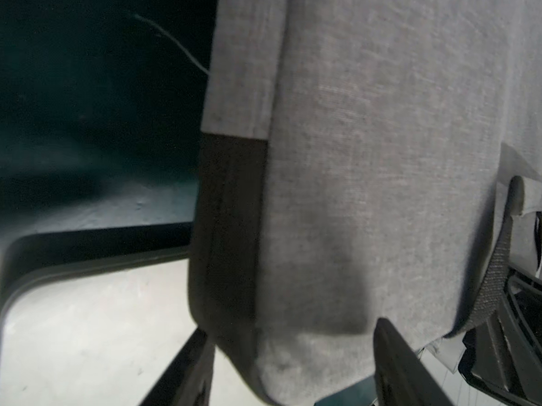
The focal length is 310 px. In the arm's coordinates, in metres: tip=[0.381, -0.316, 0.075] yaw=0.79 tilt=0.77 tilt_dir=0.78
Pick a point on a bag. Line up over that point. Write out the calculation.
Bag: pixel (405, 115)
Where the gripper would land: (294, 342)
Error right in the picture ~ 0.041 m
Error up in the picture ~ 0.060 m
Picture right, in the arm's axes = (cos(yaw), sin(yaw)) = (cos(0.79), sin(0.79)) = (0.704, 0.710)
Picture up, in the arm's axes = (-sin(yaw), cos(yaw)) = (-0.710, 0.704)
Move = error right * picture right + error up * picture up = 0.041 * (0.704, 0.710) + 0.060 * (-0.710, 0.704) = (-0.014, 0.071) m
New position = tip + move = (0.381, -0.316) + (-0.014, 0.071) = (0.367, -0.245) m
Length of the move = sqrt((-0.014)**2 + 0.071**2) = 0.072 m
Already lined up (within 0.02 m)? 0.072 >= 0.02, so no
